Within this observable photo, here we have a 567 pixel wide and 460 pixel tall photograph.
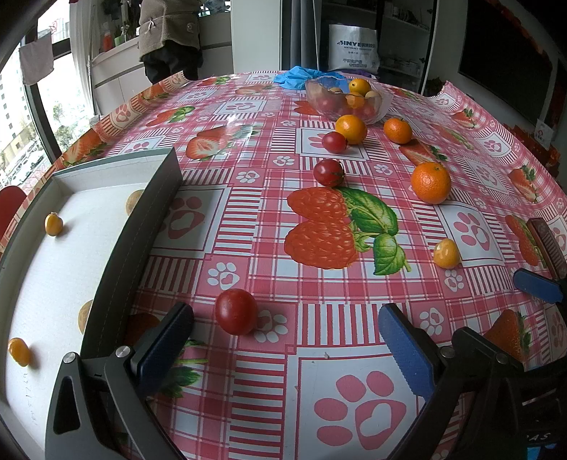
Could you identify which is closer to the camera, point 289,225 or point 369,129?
point 289,225

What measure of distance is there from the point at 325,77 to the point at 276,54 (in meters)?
0.997

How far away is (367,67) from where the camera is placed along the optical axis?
1.009 m

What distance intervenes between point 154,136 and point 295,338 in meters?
0.321

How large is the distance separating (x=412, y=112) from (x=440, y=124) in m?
0.066

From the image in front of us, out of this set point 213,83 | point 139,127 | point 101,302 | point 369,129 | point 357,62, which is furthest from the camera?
point 357,62

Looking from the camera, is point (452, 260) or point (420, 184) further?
point (420, 184)

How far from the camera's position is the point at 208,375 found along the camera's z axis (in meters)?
0.090

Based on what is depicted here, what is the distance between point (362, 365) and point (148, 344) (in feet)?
0.327

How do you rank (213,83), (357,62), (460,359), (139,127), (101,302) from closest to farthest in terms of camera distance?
(460,359) → (101,302) → (139,127) → (213,83) → (357,62)

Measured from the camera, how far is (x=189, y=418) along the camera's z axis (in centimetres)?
7.4

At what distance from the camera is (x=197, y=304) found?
0.116 m

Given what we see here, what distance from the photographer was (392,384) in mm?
85

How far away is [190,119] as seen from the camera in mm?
296

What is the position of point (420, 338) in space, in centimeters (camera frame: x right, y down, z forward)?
(5.4, 4.2, 6.8)

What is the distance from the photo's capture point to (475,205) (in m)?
0.177

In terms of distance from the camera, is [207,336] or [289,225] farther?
[289,225]

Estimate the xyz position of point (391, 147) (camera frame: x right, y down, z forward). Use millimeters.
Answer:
(132, -102, 236)

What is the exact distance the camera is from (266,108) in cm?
30.7

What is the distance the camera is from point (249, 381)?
0.295 feet

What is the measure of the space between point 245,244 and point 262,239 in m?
0.012

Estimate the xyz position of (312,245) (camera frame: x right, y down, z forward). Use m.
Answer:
(0.019, 0.010, 0.143)

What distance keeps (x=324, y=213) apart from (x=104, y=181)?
23.3 cm
